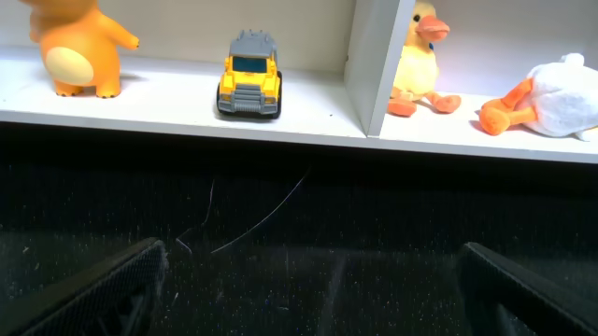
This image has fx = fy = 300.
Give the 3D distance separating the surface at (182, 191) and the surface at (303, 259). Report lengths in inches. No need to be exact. roughly 6 inches
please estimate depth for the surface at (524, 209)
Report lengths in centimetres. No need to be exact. 39 centimetres, roughly.
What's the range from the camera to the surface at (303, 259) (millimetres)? The depth is 287 millimetres.
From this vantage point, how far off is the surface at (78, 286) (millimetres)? Approximately 68 millimetres.
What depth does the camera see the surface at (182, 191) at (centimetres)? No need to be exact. Estimated at 35 centimetres.
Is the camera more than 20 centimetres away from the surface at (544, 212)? yes
